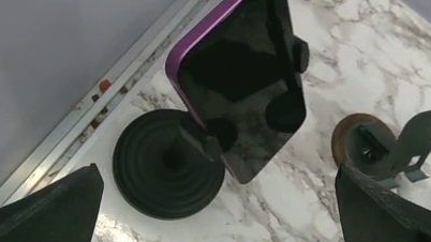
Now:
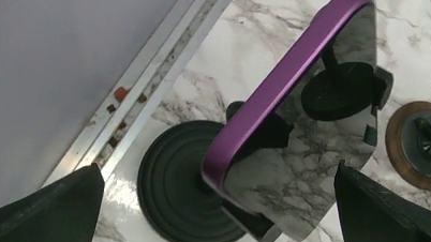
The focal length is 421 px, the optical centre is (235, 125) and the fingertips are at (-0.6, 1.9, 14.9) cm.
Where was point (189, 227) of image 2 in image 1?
[154, 196]
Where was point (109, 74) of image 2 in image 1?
[97, 66]
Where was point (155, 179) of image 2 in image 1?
[129, 153]
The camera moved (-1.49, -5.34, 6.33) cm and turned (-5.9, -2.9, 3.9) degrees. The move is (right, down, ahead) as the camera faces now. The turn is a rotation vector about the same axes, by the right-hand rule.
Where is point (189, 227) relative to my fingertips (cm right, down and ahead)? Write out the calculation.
Match in image 1: (154, 196)
Lens distortion: small
Without the rotation = (154, 196) rotated by (5.9, 2.9, -3.9) degrees = (180, 156)
Shift in y = 156 - 227 = -71 px
Pixels from centre = 156 - 125 = 31 px
Depth = (focal length * move down - pixels from centre * move ahead) / shift = (421 * (-5.34) - 31 * 6.33) / (-71) = (-2248.14 - 196.23) / (-71) = -2444.37 / (-71) = 34.4 cm
Right of the camera = (x - centre x) * depth / focal length = (189 - 235) * 34.4 / 421 = -3.8 cm
Down from the camera = (y - centre y) * depth / focal length = (227 - 125) * 34.4 / 421 = 8.3 cm
Offset = (right, down, depth) - fingertips = (-3.8, 8.3, 34.4) - (-0.6, 1.9, 14.9) = (-3.2, 6.4, 19.5) cm
If I closed now, would that point be between the fingertips? no
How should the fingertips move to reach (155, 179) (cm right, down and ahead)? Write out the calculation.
Match in image 1: (129, 153)
Lens distortion: small
Without the rotation = (129, 153) rotated by (5.9, 2.9, -3.9) degrees = (152, 116)
Shift in y = 116 - 179 = -63 px
Pixels from centre = 116 - 125 = -9 px
Depth = (focal length * move down - pixels from centre * move ahead) / shift = (421 * (-5.34) - (-9) * 6.33) / (-63) = (-2248.14 - (-56.97)) / (-63) = -2191.17 / (-63) = 34.8 cm
Right of the camera = (x - centre x) * depth / focal length = (155 - 235) * 34.8 / 421 = -6.6 cm
Down from the camera = (y - centre y) * depth / focal length = (179 - 125) * 34.8 / 421 = 4.5 cm
Offset = (right, down, depth) - fingertips = (-6.6, 4.5, 34.8) - (-0.6, 1.9, 14.9) = (-6.0, 2.6, 19.9) cm
If I closed now, would that point be between the fingertips? no
